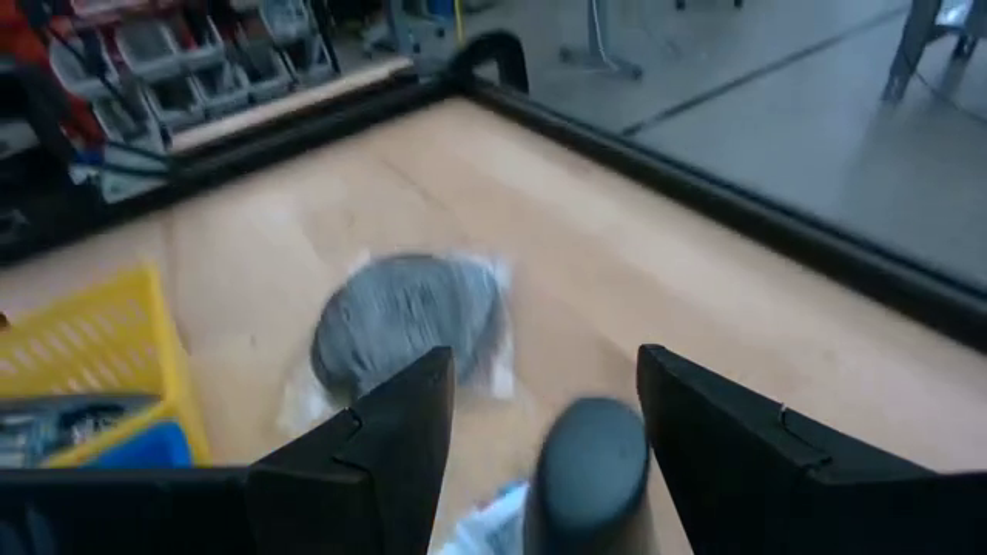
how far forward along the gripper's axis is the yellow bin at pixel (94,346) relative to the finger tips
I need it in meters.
The yellow bin at pixel (94,346) is 0.123 meters ahead.
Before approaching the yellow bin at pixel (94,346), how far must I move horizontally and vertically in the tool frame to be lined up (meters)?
In the gripper frame, pointing the fingers straight at the yellow bin at pixel (94,346) calls for a shift of 0.211 meters to the left and 0.062 meters down.
